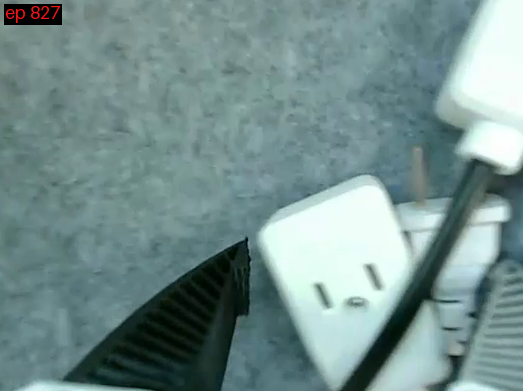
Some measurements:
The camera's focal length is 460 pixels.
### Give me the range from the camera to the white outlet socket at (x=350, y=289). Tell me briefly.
Looks like 9cm.

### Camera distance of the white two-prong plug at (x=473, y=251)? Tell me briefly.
Around 10cm.

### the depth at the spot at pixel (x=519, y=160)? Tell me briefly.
Estimated at 8cm.

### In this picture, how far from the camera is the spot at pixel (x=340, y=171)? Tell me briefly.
Maybe 11cm.

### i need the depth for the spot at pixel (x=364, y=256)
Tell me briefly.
Around 9cm.

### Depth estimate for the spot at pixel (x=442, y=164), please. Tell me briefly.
10cm, roughly.

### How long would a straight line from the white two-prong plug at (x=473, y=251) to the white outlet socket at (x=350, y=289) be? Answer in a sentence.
I'd say 3cm.

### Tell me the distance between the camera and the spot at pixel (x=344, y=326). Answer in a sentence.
The spot at pixel (x=344, y=326) sits about 10cm away.

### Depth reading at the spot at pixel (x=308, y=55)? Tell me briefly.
Close to 10cm.

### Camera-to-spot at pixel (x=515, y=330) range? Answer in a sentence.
I'd say 9cm.

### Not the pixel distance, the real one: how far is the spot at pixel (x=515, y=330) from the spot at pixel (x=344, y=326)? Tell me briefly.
Roughly 3cm in a straight line.

